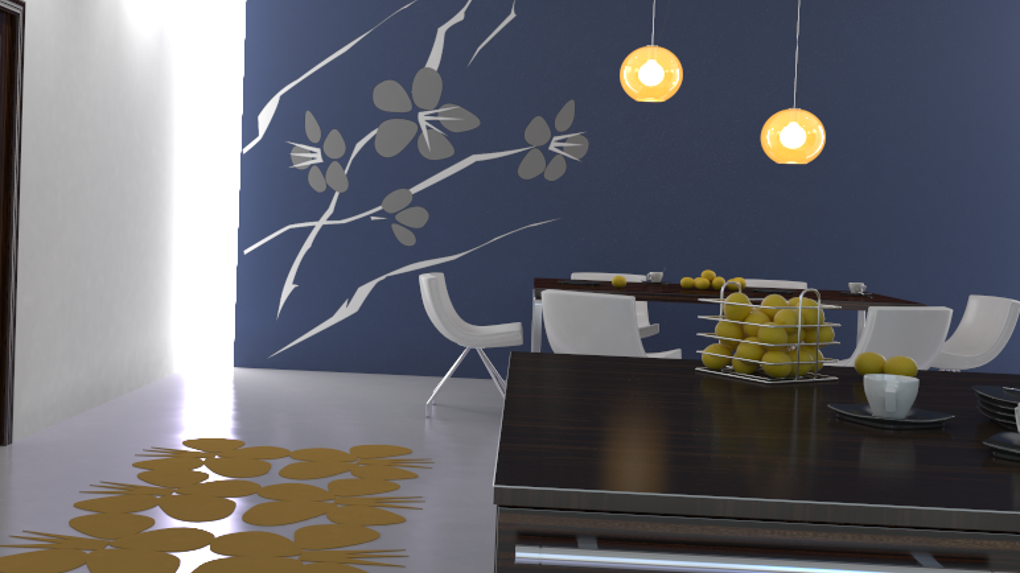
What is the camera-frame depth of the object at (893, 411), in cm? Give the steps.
Opposite edges: (828, 404), (953, 416)
Actual size across the view ≈ 18.8 cm
Apparent size = √((953 - 828)² + (416 - 404)²) = 126 px
Focal length ≈ 1170 px
Depth = focal length × actual size / apparent size = 1170 × 18.8 / 126 = 174.6 cm
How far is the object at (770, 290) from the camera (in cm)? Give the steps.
Opposite edges: (747, 289), (802, 291)
Actual size across the view ≈ 30.9 cm
Apparent size = √((802 - 747)² + (291 - 289)²) = 55 px
Depth = focal length × actual size / apparent size = 1170 × 30.9 / 55 = 657.3 cm
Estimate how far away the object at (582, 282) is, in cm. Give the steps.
Opposite edges: (559, 283), (607, 281)
Actual size across the view ≈ 27.9 cm
Apparent size = √((607 - 559)² + (283 - 281)²) = 48 px
Depth = focal length × actual size / apparent size = 1170 × 27.9 / 48 = 680.1 cm
